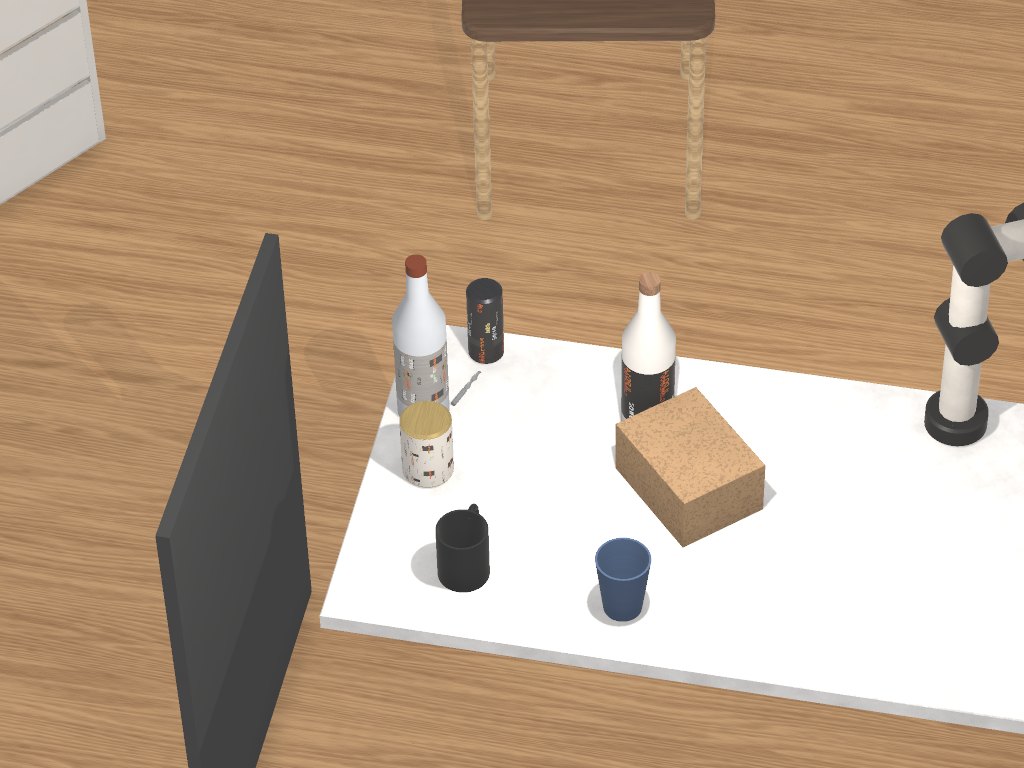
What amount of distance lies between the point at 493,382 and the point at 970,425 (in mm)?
696

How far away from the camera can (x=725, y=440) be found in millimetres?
4805

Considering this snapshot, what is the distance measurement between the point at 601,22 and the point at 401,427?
52.48 inches

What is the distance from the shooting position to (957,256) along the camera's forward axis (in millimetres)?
4660

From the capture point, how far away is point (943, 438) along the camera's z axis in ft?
16.10

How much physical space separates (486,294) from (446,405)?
0.560 ft

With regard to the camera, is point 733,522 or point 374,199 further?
point 374,199

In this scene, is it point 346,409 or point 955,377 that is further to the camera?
point 346,409

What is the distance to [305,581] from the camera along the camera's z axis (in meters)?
5.59

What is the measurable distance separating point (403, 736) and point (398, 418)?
69.5 centimetres

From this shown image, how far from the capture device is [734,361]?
235.95 inches

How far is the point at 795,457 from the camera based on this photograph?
16.102 ft

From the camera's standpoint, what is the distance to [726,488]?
475.8cm

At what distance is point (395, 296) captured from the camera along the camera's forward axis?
6116 mm

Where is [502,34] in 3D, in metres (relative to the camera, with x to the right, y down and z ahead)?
(-0.016, -0.604, 5.912)

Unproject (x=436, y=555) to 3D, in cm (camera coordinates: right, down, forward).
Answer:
(-10.6, 24.0, 479.3)
